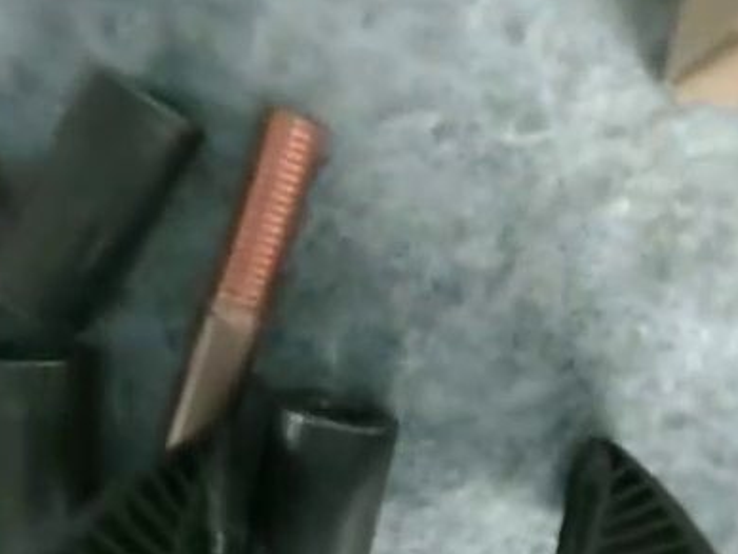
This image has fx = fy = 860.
Operator: Need the copper bolt at (290, 155)'s length. I need it in centimeters.
Robot: 4.4cm
